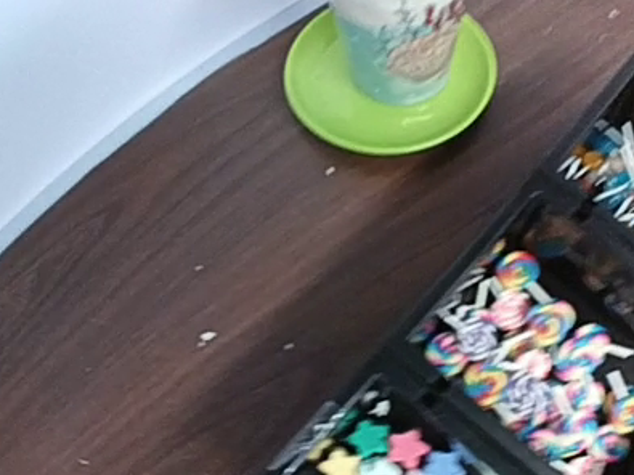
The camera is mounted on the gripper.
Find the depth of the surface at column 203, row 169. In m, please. 0.391 m
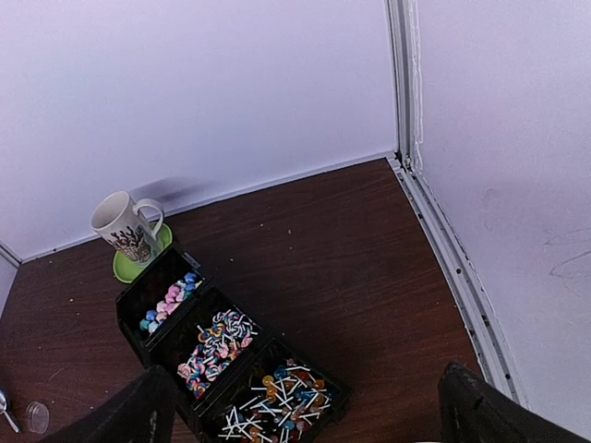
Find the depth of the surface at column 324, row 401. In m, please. 0.342 m
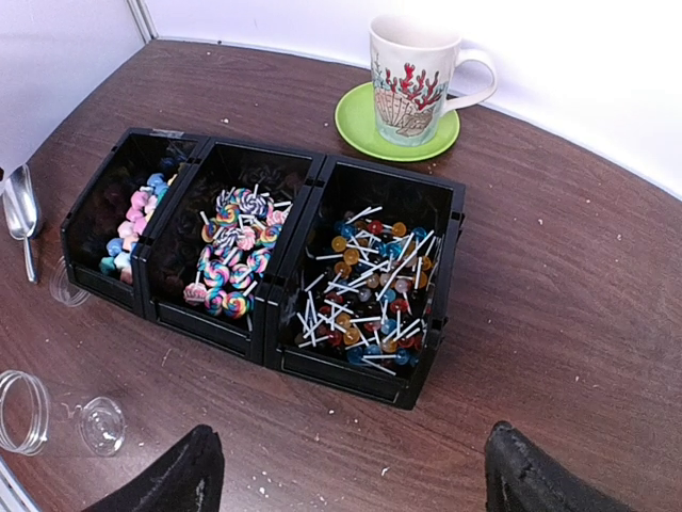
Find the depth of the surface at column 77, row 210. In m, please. 0.294 m
